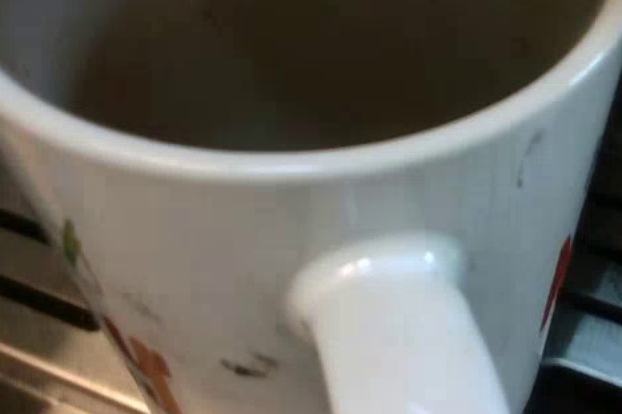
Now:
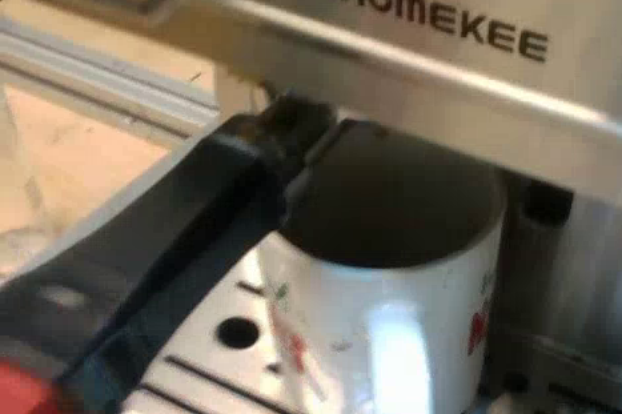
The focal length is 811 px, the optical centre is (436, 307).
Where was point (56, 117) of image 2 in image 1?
out of view
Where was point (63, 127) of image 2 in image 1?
out of view
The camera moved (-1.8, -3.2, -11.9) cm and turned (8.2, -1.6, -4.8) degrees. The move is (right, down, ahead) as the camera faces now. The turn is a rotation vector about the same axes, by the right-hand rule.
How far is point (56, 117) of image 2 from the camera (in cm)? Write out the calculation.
In image 1: out of view, so can't triangulate
Depth ≈ 55.4 cm
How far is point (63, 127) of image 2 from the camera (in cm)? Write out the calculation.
In image 1: out of view, so can't triangulate
Depth ≈ 54.7 cm
